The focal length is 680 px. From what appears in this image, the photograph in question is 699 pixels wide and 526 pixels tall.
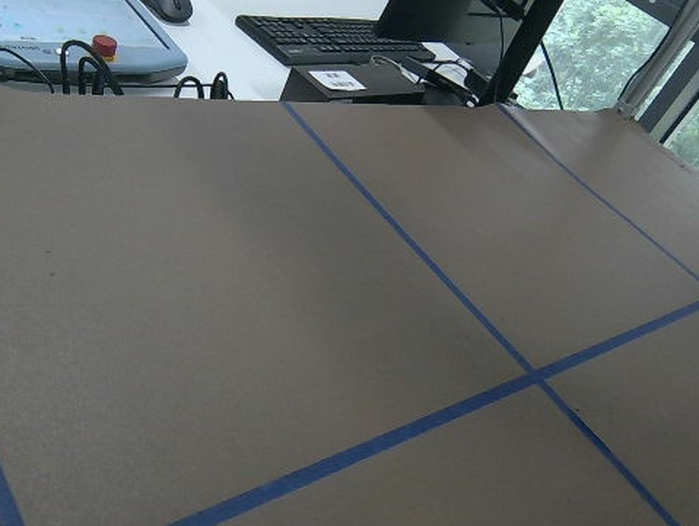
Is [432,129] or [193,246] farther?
[432,129]

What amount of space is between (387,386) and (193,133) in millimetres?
304

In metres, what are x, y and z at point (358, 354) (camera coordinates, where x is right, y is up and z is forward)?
(0.006, -0.065, 0.488)

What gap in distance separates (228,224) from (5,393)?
23.2cm

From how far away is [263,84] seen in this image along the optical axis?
0.999m

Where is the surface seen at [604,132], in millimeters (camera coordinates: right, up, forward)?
(429, 220, 1164)

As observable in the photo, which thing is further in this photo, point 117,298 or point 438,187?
point 438,187

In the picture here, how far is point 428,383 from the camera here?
49.7 centimetres

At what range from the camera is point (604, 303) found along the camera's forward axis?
2.312 ft

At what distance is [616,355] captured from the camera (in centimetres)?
63.5

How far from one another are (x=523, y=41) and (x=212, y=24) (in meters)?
0.498

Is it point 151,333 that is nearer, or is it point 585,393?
point 151,333

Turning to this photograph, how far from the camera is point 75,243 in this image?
45.1 cm

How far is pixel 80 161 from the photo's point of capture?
20.48 inches

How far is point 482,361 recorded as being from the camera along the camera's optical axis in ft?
1.784

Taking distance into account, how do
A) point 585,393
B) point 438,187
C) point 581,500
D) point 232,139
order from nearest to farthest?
point 581,500, point 585,393, point 232,139, point 438,187

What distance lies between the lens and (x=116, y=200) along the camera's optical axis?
19.75 inches

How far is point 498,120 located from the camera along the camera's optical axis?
99.2 cm

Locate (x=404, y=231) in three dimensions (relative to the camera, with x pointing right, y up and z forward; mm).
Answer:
(52, 30, 648)

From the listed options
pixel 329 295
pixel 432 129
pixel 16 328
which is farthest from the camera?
pixel 432 129

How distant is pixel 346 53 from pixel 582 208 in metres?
0.529

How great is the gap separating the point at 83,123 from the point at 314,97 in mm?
407

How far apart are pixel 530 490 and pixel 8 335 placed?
343 millimetres
